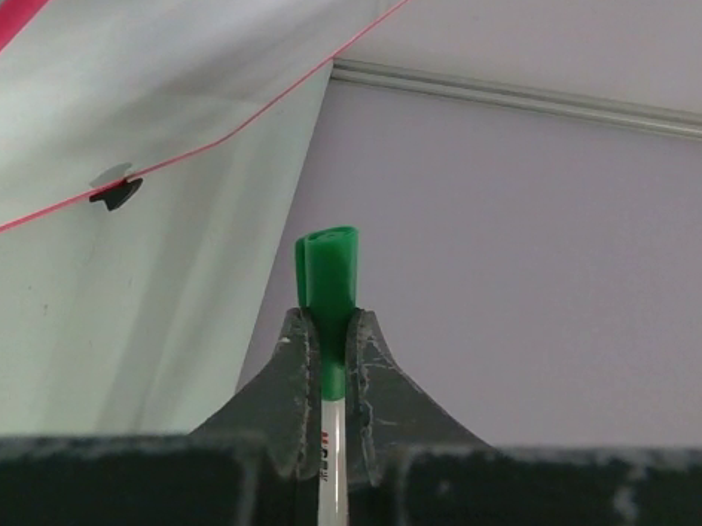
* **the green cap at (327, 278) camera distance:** 14 centimetres
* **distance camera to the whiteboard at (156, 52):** 24 centimetres
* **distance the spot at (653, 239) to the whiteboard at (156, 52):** 83 centimetres
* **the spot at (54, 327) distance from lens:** 44 centimetres
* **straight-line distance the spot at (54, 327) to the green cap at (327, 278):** 37 centimetres
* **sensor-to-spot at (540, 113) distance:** 98 centimetres
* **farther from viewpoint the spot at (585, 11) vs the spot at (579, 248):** The spot at (579, 248)
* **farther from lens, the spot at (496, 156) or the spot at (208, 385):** The spot at (496, 156)
